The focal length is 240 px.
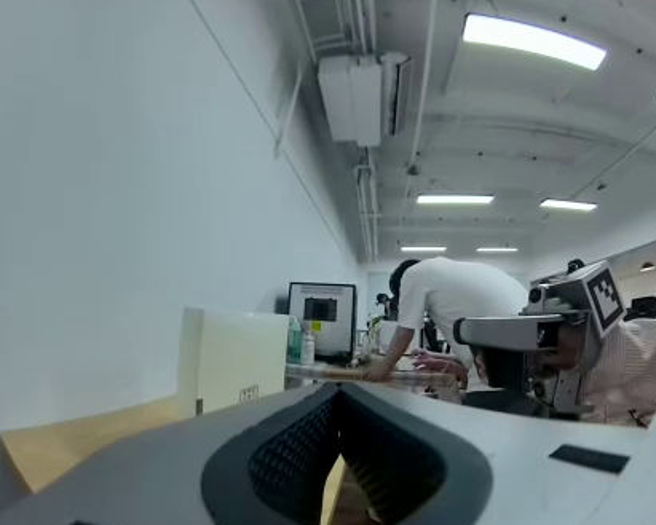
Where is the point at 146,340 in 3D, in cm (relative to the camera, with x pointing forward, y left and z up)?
(60.9, 54.2, -23.0)

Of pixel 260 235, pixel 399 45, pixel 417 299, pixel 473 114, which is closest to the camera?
pixel 417 299

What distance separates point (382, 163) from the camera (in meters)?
3.699

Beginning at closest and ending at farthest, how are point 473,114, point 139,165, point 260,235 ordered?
point 139,165, point 260,235, point 473,114

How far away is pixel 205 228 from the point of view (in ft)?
2.870

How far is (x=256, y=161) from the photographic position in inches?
47.65

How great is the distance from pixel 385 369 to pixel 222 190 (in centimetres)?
109.9

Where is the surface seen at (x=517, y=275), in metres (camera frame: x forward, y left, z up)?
(4.599, -4.342, -0.288)

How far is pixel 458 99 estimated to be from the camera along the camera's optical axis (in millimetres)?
2174

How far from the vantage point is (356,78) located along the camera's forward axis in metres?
1.563

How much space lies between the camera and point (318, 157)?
7.725 ft

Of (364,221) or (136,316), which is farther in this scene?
(364,221)

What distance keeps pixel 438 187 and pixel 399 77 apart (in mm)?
3062

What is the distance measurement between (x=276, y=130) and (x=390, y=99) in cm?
111.4

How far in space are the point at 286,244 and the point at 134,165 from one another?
116.6 centimetres

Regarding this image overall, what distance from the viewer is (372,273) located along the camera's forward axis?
5.243 metres

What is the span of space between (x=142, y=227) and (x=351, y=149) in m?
3.123

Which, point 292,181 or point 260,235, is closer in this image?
point 260,235

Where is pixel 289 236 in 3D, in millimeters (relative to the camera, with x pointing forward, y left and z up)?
(1726, 277, 185)

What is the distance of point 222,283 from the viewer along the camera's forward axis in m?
0.998

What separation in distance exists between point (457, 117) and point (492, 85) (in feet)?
1.924

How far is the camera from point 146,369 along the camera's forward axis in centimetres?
59.6

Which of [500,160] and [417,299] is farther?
[500,160]
